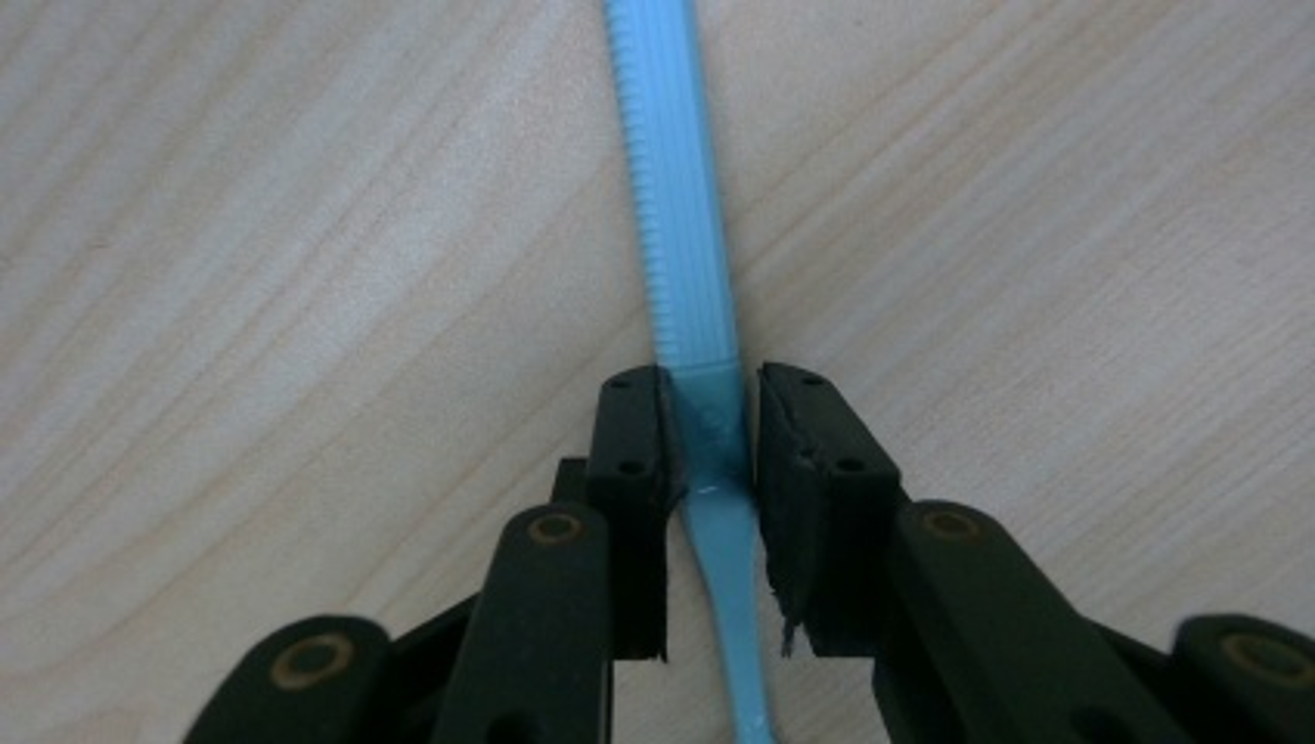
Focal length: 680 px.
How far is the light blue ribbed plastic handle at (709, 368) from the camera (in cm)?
9.4
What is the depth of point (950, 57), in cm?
9.9
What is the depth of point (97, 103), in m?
0.10
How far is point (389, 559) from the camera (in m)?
0.12
